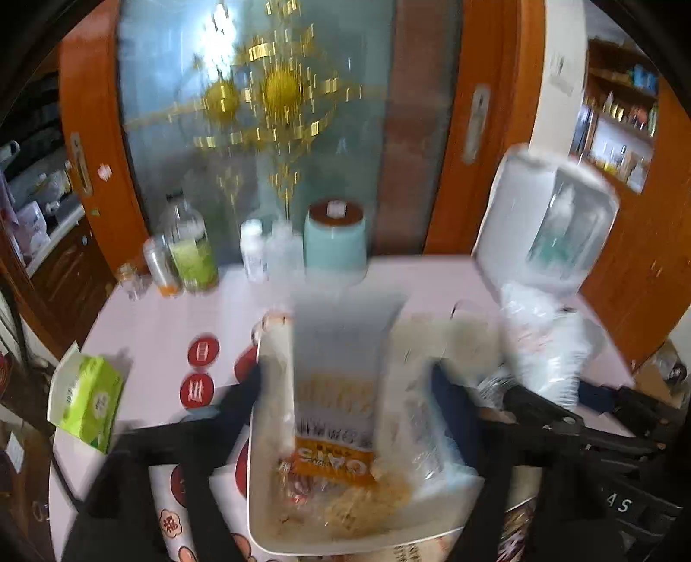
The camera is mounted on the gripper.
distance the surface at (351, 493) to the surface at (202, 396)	232 millimetres
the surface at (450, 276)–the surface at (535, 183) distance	261 millimetres
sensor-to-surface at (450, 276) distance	513 millimetres
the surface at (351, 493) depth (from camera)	193 millimetres
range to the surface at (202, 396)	306 millimetres
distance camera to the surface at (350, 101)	352 millimetres
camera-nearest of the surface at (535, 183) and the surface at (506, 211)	The surface at (535, 183)
